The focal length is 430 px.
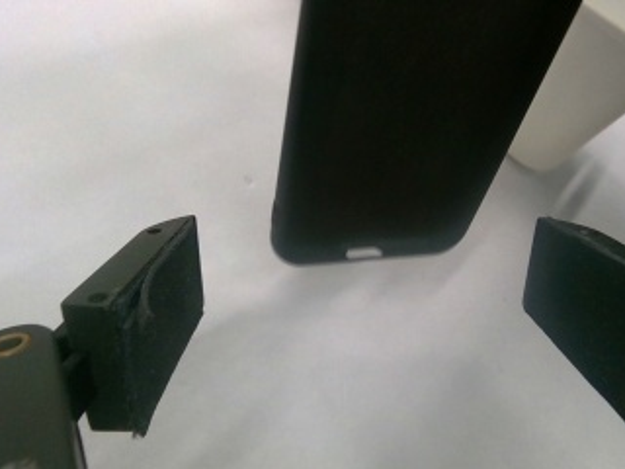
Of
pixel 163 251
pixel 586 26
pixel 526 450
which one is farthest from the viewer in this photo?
pixel 586 26

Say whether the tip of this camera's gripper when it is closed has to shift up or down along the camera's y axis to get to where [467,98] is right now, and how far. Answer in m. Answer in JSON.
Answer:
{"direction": "up", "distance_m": 0.043}

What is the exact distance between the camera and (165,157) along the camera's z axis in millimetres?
198

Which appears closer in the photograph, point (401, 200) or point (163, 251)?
point (163, 251)

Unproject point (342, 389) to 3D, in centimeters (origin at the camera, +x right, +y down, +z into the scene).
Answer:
(1.2, 6.1, 16.5)

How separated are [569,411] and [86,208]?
23.0cm

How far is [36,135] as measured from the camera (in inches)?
7.25

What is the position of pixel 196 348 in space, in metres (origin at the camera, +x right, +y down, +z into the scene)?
(-0.043, 0.042, 0.157)

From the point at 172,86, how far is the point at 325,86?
0.137 m

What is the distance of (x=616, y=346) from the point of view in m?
0.077

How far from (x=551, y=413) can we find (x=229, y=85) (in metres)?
0.231

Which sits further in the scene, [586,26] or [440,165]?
[586,26]

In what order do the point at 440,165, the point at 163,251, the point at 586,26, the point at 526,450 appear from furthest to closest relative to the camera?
the point at 586,26 → the point at 526,450 → the point at 440,165 → the point at 163,251

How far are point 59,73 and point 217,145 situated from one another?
0.082 metres

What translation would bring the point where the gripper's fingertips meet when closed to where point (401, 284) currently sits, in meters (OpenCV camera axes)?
(0.030, 0.022, 0.089)

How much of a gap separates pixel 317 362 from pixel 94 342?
114 mm

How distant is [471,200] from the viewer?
15.5 centimetres

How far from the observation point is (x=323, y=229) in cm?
14.8

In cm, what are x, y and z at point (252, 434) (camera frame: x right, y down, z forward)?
(-2.1, 7.0, 14.7)

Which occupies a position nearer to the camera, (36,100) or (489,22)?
(489,22)

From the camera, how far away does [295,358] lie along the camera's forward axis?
0.545 feet

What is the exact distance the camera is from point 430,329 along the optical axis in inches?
7.57

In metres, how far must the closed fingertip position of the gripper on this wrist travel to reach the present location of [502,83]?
0.068

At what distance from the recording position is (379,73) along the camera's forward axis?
0.384 feet

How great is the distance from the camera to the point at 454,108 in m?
0.129

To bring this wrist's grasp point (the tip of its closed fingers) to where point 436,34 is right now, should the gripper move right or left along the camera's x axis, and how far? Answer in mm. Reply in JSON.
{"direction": "right", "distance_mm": 21}

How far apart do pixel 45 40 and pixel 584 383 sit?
31.7 cm
